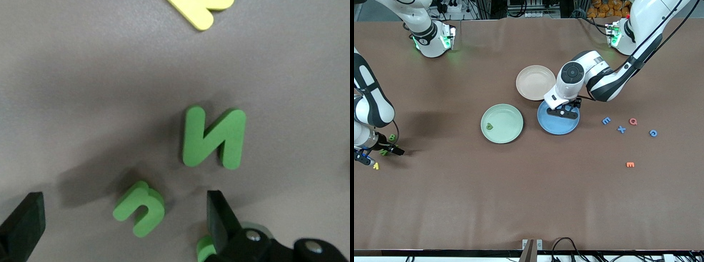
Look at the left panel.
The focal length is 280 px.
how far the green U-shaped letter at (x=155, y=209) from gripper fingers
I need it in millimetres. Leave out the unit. 23
